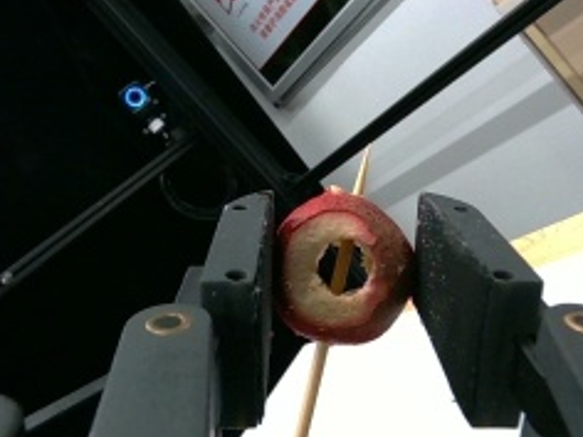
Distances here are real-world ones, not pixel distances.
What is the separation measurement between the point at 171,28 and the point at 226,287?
1705mm

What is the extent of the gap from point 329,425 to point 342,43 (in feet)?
4.396

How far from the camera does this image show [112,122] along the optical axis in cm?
152.7

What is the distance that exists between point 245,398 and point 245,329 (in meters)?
0.011

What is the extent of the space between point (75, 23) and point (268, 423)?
1.379 meters

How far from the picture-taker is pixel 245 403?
0.261 feet

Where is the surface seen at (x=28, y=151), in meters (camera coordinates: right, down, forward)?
(-0.668, -0.170, 1.373)

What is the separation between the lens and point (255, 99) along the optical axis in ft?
6.042

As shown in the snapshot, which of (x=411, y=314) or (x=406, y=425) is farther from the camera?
(x=411, y=314)

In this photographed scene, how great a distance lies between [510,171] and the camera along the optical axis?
1.547 m

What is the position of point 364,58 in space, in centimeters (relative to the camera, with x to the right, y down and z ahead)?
(21.9, -47.9, 159.1)

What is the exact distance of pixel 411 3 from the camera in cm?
143.9

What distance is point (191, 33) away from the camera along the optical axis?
1.656 metres

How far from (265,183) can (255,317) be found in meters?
1.537

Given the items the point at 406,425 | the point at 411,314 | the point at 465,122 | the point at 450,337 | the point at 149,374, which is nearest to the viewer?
the point at 149,374

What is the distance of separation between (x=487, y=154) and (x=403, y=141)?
0.854 feet

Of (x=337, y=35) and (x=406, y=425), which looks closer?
(x=406, y=425)

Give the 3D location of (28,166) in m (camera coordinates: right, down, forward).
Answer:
(-0.663, -0.131, 1.361)

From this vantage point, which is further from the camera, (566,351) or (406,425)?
(406,425)

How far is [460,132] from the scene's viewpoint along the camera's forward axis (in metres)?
1.567

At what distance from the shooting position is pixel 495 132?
1514 millimetres

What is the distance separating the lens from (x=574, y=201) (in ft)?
4.883

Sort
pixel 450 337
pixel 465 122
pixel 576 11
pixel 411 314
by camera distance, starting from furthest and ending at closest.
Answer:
1. pixel 465 122
2. pixel 576 11
3. pixel 411 314
4. pixel 450 337
